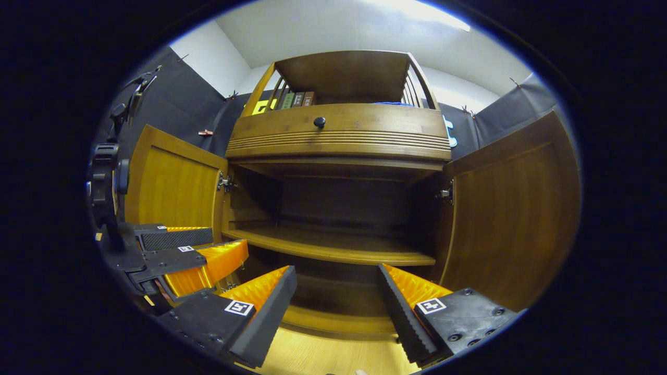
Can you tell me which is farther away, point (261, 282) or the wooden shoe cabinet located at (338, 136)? The wooden shoe cabinet located at (338, 136)
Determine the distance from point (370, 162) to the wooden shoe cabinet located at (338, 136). Approx. 91 millimeters
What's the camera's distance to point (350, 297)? Approx. 531 millimeters
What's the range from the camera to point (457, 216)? Approx. 237 millimeters
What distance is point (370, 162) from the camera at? Approx. 324 millimeters
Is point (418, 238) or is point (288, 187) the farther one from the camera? Point (288, 187)
